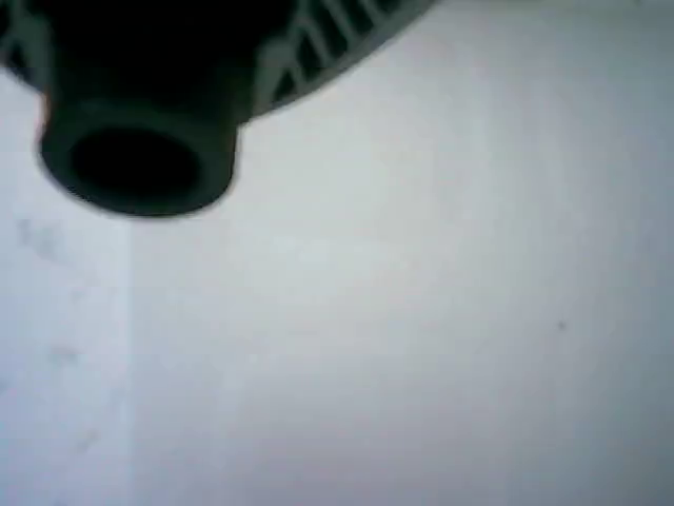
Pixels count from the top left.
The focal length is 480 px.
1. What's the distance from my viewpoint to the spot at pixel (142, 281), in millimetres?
about 214mm
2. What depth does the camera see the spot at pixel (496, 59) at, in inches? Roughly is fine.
about 8in
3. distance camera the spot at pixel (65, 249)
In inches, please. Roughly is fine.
about 8in
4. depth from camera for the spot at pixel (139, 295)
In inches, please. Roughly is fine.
about 8in
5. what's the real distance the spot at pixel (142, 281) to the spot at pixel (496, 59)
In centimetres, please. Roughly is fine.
about 19cm
